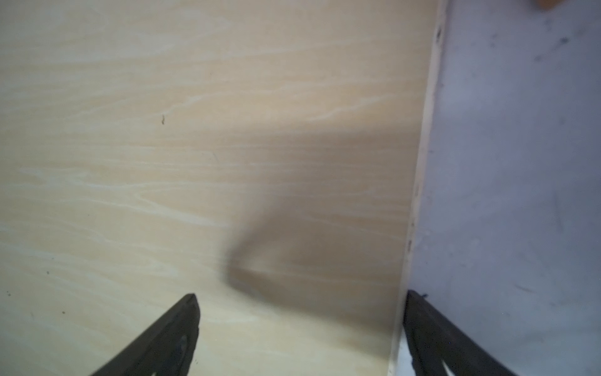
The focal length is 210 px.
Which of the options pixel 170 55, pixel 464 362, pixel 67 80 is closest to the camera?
pixel 464 362

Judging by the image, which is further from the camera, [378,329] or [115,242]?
[115,242]

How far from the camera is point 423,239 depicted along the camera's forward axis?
0.093 meters

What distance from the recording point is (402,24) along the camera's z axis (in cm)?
8.2

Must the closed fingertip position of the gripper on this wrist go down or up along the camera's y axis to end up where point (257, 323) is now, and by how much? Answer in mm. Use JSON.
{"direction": "down", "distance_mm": 23}

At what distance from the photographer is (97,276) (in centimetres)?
14.4

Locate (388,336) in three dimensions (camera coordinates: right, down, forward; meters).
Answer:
(0.044, 0.068, 0.101)

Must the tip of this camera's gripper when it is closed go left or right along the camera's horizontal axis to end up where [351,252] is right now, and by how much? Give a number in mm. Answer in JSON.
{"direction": "right", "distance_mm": 25}

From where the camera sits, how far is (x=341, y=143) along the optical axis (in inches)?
3.61

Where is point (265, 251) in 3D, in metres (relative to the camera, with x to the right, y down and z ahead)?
(-0.016, 0.033, 0.110)

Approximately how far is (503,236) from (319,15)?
11.3 centimetres

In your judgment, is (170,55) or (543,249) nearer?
(543,249)

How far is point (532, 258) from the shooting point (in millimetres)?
84

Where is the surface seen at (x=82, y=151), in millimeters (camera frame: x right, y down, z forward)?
(-133, -18, 131)

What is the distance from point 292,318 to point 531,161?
123mm

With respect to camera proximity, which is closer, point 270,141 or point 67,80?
point 270,141

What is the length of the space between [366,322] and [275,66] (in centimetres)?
12.0

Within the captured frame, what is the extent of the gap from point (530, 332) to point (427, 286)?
0.042 meters

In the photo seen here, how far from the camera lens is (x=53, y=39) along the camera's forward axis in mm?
125

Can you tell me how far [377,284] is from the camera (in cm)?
9.9

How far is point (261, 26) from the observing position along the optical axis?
0.303 ft

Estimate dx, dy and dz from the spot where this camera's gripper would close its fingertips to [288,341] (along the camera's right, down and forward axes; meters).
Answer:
(-0.005, 0.030, 0.021)

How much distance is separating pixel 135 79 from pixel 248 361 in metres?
0.161

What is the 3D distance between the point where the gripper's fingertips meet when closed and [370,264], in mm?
37

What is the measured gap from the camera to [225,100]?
3.98 inches

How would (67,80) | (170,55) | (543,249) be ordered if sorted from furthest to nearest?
(67,80)
(170,55)
(543,249)

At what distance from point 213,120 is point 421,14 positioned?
0.097m
